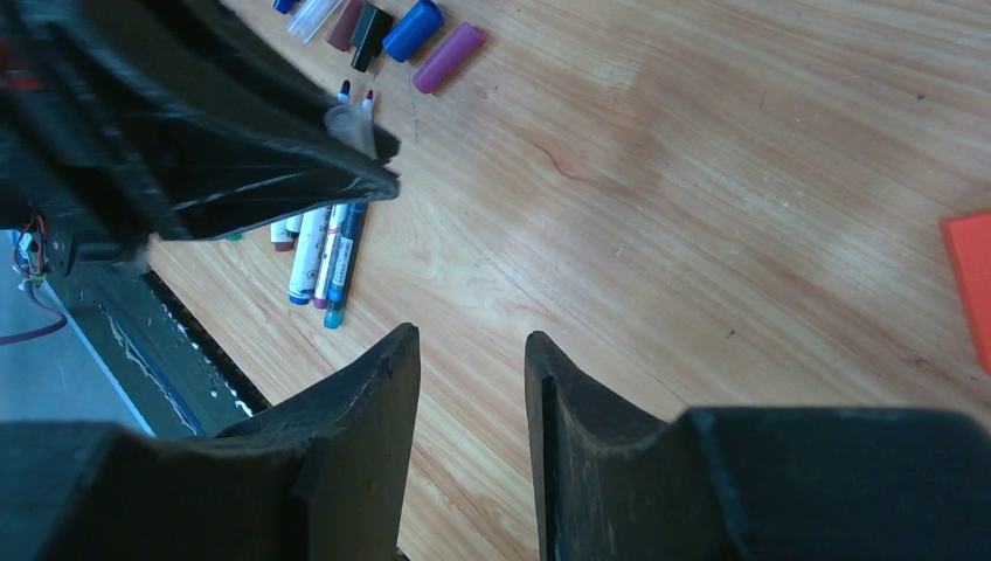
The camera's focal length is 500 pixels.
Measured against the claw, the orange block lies right.
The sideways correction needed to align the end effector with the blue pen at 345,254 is 3.1 inches left.
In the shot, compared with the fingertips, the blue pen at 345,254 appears higher.
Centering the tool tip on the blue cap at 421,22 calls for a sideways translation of 1.1 inches left.
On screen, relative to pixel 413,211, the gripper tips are lower.
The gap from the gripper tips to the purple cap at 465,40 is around 6.2 inches.
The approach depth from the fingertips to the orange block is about 1.1 inches.
